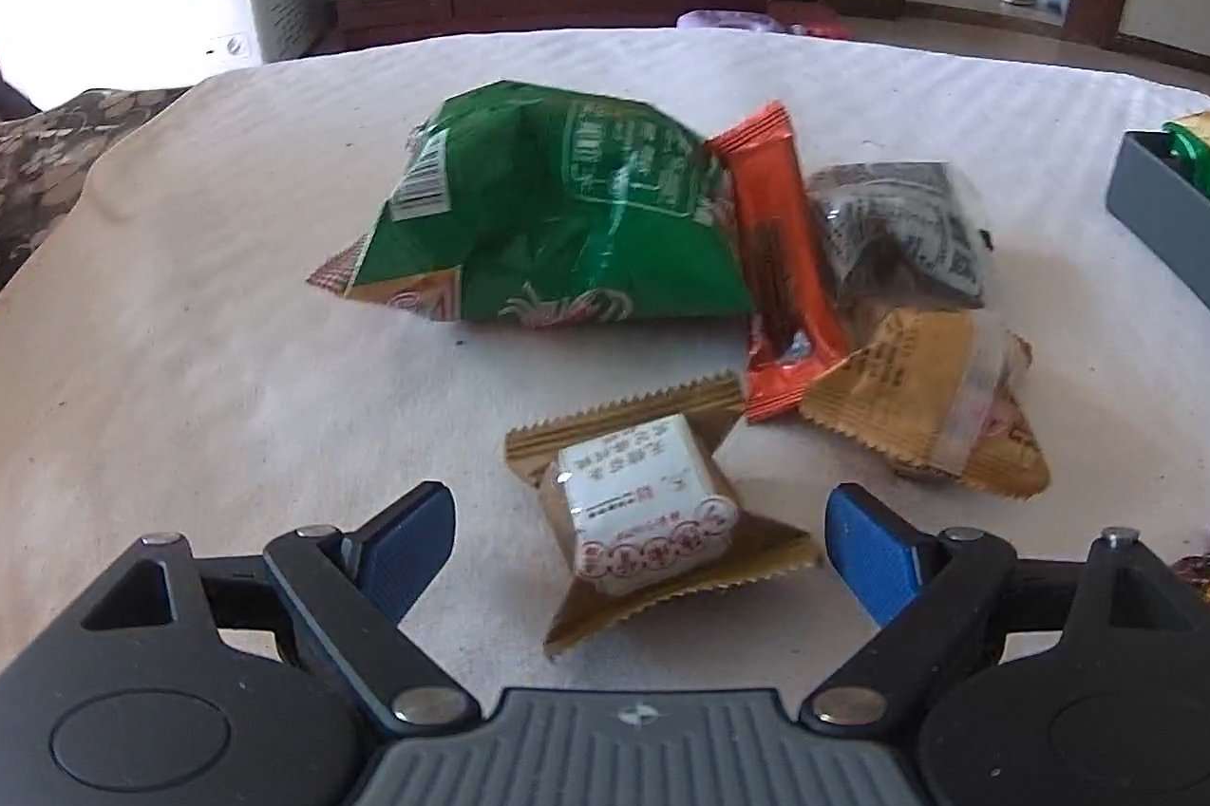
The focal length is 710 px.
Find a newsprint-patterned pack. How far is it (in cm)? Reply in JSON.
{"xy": [907, 228], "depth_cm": 22.4}
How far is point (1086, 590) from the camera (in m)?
0.072
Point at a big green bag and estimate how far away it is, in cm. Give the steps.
Location: (547, 210)
Endpoints: (390, 196), (727, 213)
Span in the image = sqrt((727 - 390)^2 + (213 - 196)^2) = 337 px
Real span: about 10.0 cm
Depth = focal length * real span / span in the image = 710 * 10.0 / 337 = 21.1 cm
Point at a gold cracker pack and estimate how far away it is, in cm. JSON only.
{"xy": [929, 397], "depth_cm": 16.2}
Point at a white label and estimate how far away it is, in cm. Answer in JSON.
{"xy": [645, 516], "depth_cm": 12.3}
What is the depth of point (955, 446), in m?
0.160
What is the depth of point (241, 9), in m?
1.408
